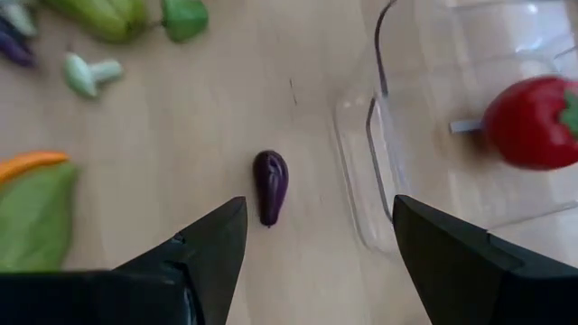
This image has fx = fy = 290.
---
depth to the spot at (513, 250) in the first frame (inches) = 2.6
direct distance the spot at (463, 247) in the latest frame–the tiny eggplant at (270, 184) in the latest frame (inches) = 6.3
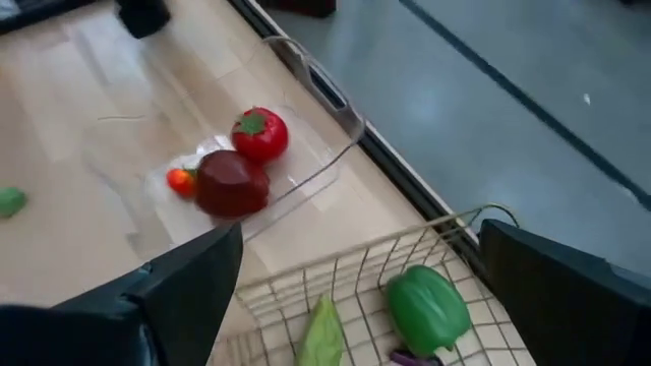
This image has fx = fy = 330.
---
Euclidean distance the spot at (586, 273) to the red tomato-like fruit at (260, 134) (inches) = 13.6
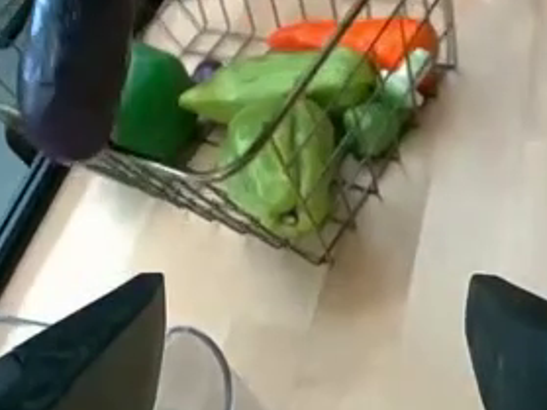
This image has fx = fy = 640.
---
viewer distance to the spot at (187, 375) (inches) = 13.5
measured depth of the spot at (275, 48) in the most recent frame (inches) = 18.1
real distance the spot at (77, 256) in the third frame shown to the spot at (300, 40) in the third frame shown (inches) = 8.4
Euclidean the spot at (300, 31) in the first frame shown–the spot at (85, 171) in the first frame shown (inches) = 7.9
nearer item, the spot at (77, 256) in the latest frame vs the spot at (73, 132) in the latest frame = spot at (73, 132) in the latest frame
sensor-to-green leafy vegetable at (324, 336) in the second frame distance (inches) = 12.4
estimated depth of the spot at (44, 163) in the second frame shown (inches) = 16.4
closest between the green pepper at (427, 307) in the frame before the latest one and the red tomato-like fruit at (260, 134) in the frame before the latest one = green pepper
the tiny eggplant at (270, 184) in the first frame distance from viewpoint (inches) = 8.6
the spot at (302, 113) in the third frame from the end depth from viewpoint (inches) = 9.5
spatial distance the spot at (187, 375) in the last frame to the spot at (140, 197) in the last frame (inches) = 5.9
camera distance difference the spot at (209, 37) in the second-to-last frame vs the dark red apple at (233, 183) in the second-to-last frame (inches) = 7.0
